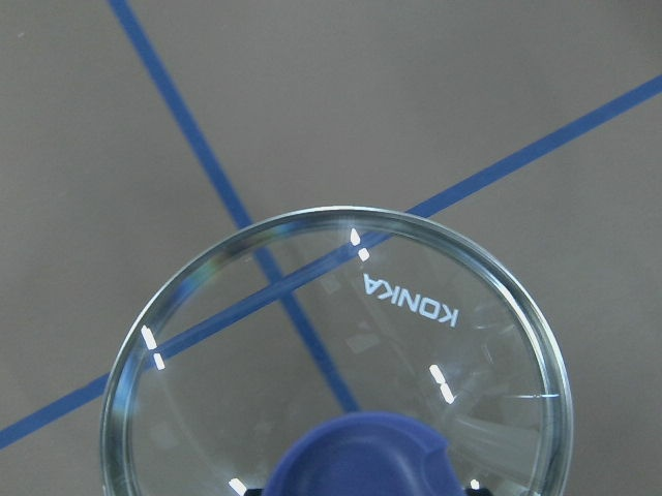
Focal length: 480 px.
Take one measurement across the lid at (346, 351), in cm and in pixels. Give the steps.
Real size ≈ 18.2 cm
Edges: (120, 351), (559, 351)
Apparent size = 559 - 120 = 439 px
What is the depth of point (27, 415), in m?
0.292
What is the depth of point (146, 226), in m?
0.290
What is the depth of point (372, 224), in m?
0.203
